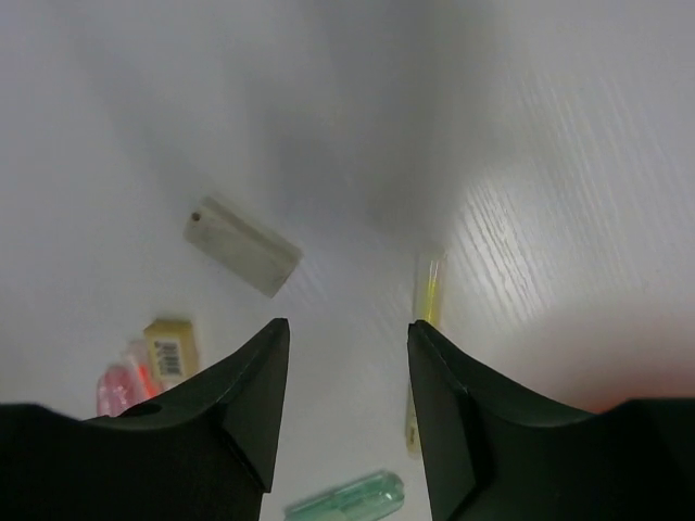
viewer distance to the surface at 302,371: 23.5 cm.
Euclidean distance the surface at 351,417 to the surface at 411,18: 20.0 cm.
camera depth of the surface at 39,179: 21.8 cm.
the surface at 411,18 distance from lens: 17.1 cm.
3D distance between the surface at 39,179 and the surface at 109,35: 8.4 cm.
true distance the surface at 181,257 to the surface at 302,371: 8.9 cm.
